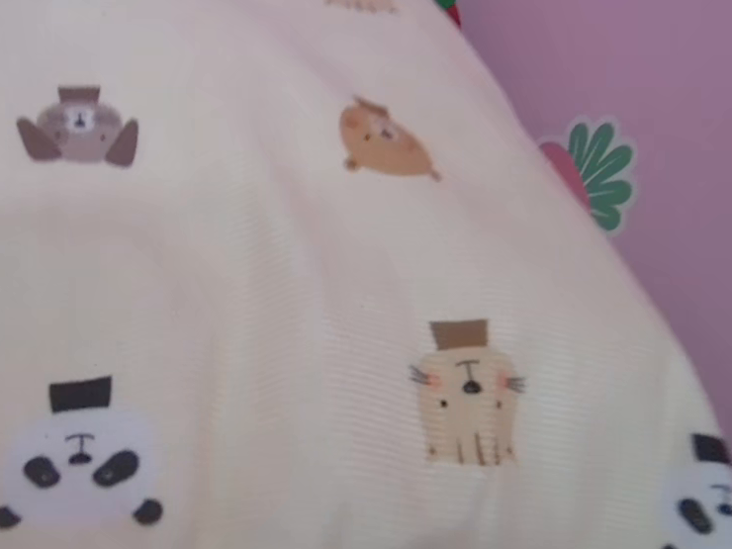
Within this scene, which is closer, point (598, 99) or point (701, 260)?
point (701, 260)

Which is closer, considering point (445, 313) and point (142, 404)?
point (142, 404)

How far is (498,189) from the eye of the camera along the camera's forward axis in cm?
20.5

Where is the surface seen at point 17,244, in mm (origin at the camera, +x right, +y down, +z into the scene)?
(-78, -6, 135)

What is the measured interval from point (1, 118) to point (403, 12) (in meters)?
0.154

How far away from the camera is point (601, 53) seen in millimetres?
389

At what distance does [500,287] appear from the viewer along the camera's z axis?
0.584ft

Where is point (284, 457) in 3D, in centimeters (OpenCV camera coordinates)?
(-1.7, 3.3, 12.9)

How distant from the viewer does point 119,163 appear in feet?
0.522

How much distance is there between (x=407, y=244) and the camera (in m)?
0.177

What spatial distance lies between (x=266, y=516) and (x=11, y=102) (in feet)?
0.392

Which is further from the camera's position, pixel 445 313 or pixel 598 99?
pixel 598 99

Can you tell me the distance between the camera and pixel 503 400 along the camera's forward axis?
16.0 centimetres

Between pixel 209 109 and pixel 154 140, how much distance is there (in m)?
0.019

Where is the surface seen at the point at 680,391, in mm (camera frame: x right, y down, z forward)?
(74, 27, 184)

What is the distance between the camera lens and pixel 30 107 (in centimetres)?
16.2

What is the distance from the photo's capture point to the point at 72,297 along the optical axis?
13.2cm

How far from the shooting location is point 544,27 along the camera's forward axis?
1.391 ft

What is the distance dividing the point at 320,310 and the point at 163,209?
1.73 inches

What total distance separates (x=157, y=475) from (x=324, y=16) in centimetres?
16.9

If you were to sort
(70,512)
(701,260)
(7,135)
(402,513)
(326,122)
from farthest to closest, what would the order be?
(701,260), (326,122), (7,135), (402,513), (70,512)

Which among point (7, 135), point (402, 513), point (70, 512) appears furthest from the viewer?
point (7, 135)

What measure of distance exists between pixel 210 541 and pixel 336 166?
0.333ft
